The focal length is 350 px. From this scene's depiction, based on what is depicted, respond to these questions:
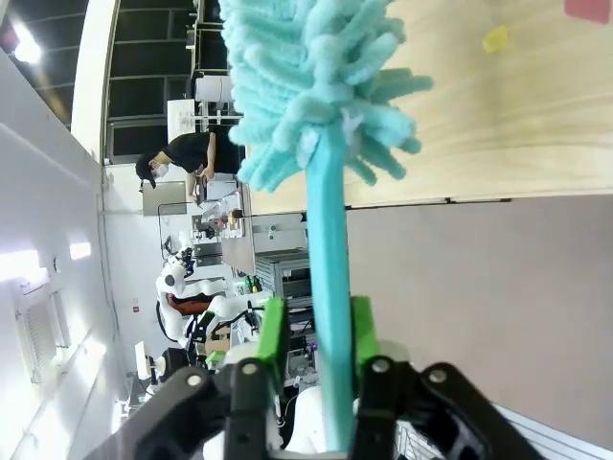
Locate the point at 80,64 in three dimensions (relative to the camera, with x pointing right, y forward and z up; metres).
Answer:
(-3.658, 4.262, 2.799)

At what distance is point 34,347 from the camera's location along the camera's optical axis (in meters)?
2.112

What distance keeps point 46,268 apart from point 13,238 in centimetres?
74.2

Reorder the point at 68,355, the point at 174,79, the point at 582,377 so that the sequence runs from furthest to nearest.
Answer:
the point at 174,79, the point at 68,355, the point at 582,377

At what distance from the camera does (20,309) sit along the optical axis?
2001mm

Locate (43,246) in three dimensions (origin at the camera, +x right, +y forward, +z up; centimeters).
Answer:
(-261.4, 274.0, -9.2)

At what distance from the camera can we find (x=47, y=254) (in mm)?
2827

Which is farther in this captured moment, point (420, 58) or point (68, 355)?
point (68, 355)

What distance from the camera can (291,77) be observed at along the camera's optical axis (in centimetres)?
11.4

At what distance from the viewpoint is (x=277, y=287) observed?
2.371 meters

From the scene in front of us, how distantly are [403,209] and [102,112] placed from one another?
5626 millimetres

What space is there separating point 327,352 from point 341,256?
0.114ft

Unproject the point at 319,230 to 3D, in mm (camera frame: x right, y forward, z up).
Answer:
(4, 120, 2)

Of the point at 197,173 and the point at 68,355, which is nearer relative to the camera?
the point at 197,173

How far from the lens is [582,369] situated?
0.395 metres

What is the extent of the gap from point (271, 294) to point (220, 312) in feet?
1.297

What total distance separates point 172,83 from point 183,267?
465.3 cm

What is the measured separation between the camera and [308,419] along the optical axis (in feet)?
2.739

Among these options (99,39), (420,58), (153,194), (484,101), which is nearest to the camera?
(484,101)

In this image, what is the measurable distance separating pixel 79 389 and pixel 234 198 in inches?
110.59

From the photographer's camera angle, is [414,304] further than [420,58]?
Yes

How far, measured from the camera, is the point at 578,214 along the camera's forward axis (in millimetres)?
405

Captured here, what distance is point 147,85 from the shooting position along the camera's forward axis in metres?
5.151
